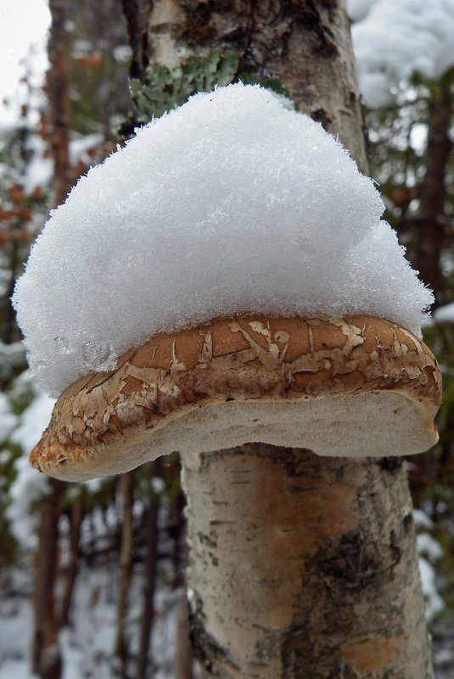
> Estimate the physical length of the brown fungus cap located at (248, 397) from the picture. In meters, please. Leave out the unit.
0.135
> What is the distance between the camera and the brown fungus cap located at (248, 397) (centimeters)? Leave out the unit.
18.4
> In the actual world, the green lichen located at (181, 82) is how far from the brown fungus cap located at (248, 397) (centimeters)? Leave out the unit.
17.3
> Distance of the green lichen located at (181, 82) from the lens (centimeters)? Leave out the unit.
27.9
